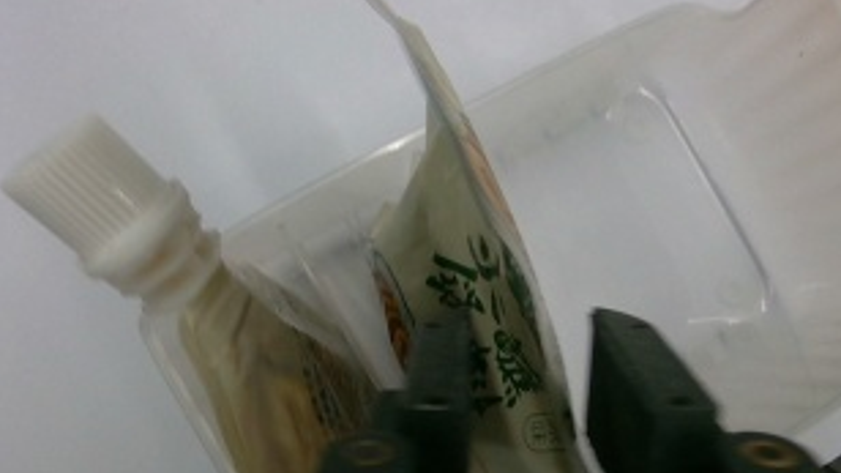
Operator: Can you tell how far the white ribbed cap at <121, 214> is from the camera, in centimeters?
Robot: 8.9 cm.
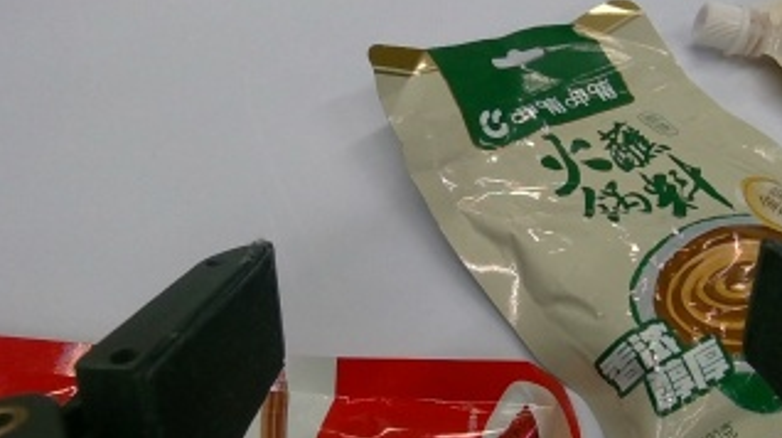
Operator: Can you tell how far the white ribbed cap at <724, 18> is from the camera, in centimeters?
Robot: 22.2 cm.
